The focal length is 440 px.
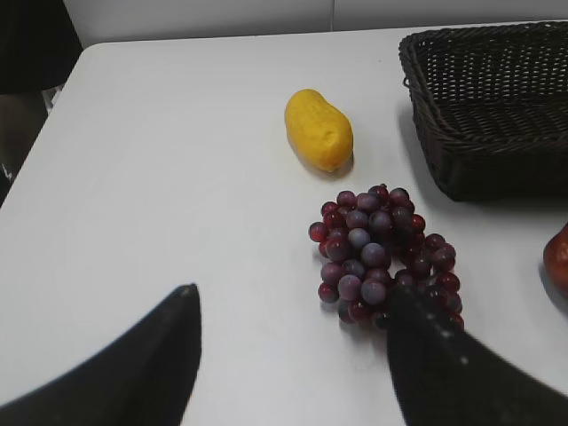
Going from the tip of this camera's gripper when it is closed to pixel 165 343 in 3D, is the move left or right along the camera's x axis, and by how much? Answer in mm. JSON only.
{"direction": "left", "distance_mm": 27}

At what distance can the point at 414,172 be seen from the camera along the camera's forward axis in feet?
1.514

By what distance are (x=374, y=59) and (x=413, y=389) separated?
57.2 centimetres

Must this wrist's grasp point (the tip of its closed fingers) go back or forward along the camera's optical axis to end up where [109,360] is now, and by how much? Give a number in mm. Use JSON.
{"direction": "back", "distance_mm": 41}

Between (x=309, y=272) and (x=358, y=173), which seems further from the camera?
(x=358, y=173)

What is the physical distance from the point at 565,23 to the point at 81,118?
57.4 centimetres

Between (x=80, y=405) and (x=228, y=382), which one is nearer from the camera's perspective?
(x=80, y=405)

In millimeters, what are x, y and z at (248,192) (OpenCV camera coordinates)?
(-38, -7, 456)

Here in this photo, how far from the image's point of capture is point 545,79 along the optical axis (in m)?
0.501

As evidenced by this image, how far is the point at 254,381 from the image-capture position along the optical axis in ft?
1.077

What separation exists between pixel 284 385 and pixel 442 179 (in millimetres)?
238

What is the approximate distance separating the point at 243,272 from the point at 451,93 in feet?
1.052

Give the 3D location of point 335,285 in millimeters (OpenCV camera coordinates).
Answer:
(41, 70, 351)

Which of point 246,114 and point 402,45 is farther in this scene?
point 246,114

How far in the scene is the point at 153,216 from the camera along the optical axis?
1.448ft

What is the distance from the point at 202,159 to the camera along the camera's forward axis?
0.494 meters

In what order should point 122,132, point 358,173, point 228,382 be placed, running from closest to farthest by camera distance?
point 228,382
point 358,173
point 122,132

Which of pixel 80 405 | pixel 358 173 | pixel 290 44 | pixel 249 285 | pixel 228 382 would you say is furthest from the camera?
pixel 290 44

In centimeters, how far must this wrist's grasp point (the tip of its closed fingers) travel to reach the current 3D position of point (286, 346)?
23.9

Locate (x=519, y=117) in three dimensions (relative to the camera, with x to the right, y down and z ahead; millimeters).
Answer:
(267, -92, 500)

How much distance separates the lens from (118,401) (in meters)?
0.067

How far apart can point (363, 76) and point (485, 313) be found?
34.8cm

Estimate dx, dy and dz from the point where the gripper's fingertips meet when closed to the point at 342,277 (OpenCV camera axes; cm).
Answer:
(4.4, 3.1, 22.6)

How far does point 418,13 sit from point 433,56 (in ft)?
0.811

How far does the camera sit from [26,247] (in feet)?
1.390

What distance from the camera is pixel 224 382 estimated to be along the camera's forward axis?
329mm

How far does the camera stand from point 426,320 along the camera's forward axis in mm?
96
